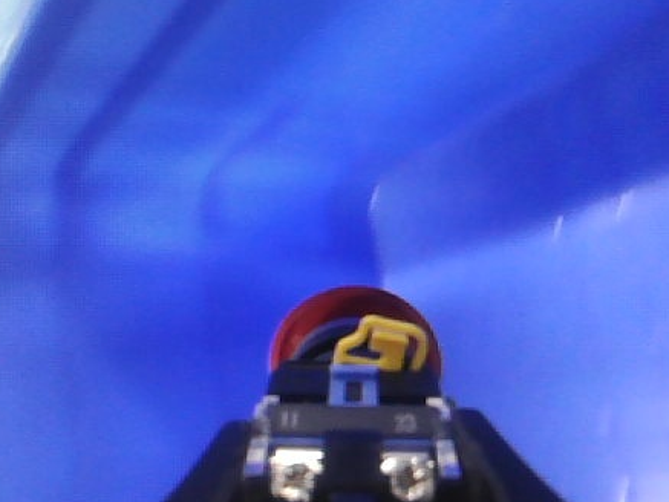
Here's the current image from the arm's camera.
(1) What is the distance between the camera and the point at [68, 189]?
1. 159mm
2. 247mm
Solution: 2
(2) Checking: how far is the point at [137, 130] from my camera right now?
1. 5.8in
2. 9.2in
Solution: 2
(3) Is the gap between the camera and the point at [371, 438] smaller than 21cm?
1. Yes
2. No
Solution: 1
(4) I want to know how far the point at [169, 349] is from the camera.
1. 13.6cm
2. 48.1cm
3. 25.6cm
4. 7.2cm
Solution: 3
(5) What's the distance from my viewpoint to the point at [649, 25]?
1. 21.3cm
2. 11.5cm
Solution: 1
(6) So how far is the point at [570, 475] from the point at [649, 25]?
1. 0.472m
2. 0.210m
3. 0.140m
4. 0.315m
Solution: 3
